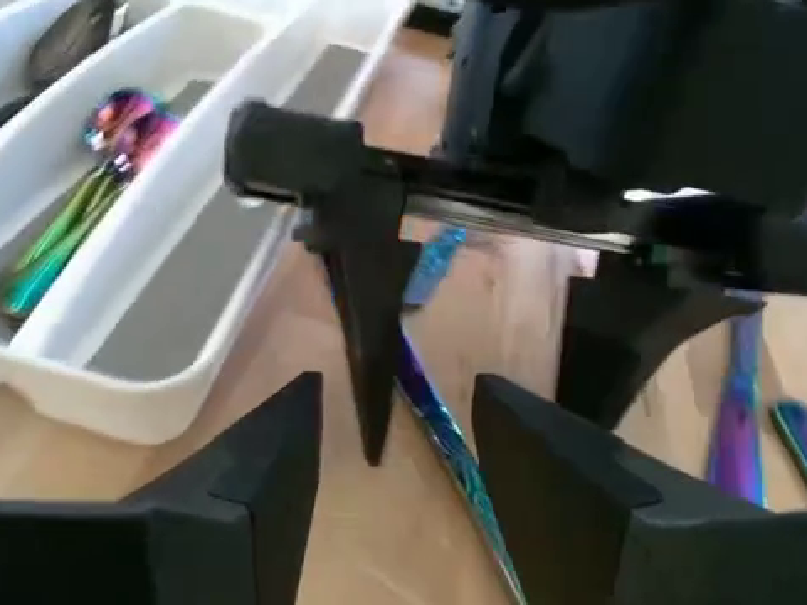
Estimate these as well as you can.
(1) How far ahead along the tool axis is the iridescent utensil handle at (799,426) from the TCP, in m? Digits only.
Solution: 0.097
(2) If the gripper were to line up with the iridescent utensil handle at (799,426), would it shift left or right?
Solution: right
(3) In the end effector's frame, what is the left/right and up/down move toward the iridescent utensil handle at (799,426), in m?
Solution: right: 0.182; down: 0.067
